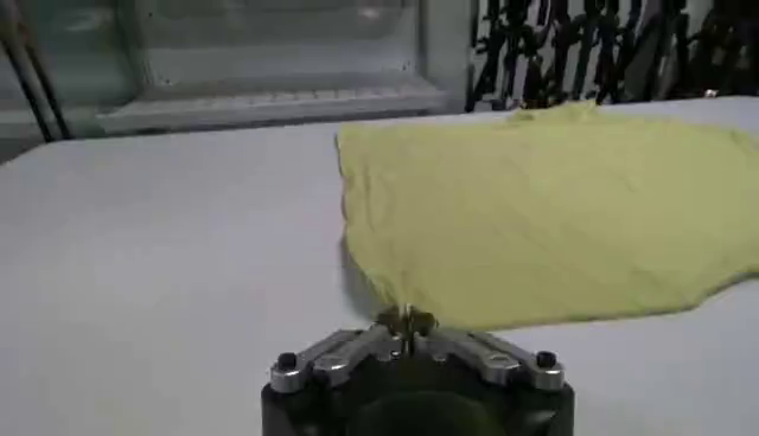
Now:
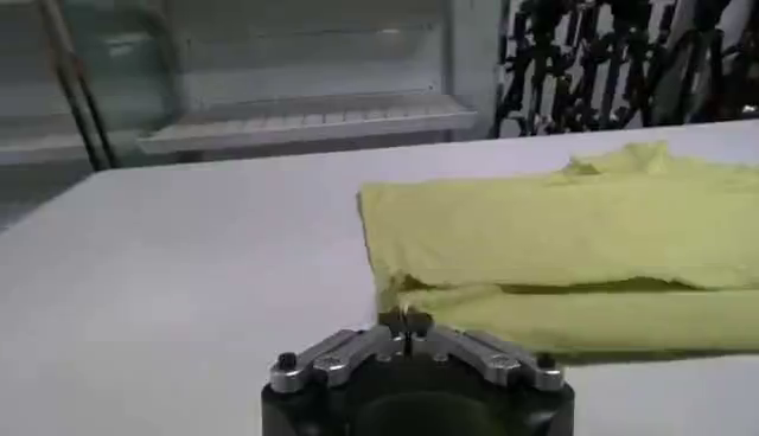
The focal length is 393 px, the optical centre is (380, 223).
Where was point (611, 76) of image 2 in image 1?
[582, 59]
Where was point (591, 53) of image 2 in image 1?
[562, 35]
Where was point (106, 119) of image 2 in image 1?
[59, 93]
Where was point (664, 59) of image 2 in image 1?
[633, 44]
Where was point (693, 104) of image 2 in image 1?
[659, 88]
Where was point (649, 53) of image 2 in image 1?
[618, 37]
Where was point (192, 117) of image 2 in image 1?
[155, 94]
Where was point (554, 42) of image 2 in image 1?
[526, 22]
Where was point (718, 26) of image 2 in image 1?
[683, 11]
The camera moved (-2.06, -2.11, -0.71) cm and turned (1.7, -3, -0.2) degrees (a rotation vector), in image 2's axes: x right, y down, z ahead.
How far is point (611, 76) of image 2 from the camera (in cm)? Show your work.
Match in image 1: (582, 59)
Lens distortion: small
Without the rotation = (582, 59) rotated by (-1.7, 3, 0.2) degrees = (607, 69)
Disparity in y = 69 − 76 = -7 px, too small to triangulate
Estimated depth ≈ 122.4 cm
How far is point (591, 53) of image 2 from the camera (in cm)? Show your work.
Match in image 1: (562, 35)
Lens distortion: small
Without the rotation = (562, 35) rotated by (-1.7, 3, 0.2) degrees = (586, 45)
Disparity in y = 45 − 53 = -8 px, too small to triangulate
Estimated depth ≈ 113.6 cm
